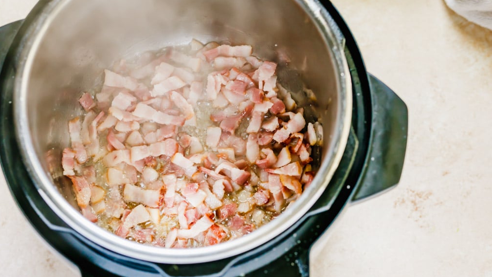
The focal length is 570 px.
Q1. Which of the pot handle located at (384, 142) or the chopped bacon piece located at (156, 116) is the shorter distance from the camera?
A1. The pot handle.

Q2. Let me check the distance from the pot handle located at (384, 142) to the spot at pixel (369, 102). Don't use digits.
A2. Three centimetres.

Q3. Of the spot at pixel (469, 211) and the spot at pixel (344, 93), is the latter farther from the camera? True or false?
A3. False.

Q4. how far apart the chopped bacon piece located at (156, 116) and the spot at pixel (344, 93)
Don't use digits.
A4. Eighteen centimetres.

Q5. What's the distance to the spot at pixel (369, 102) from the camera position? Don't use digits.
A5. Thirty-nine centimetres.

Q6. I'd like the distance from the camera to the spot at pixel (430, 199). Don't use digits.
A6. Fifty-two centimetres.

Q7. Work out how far the spot at pixel (430, 199) is from the spot at pixel (469, 211). Don't use digits.
A7. Four centimetres.

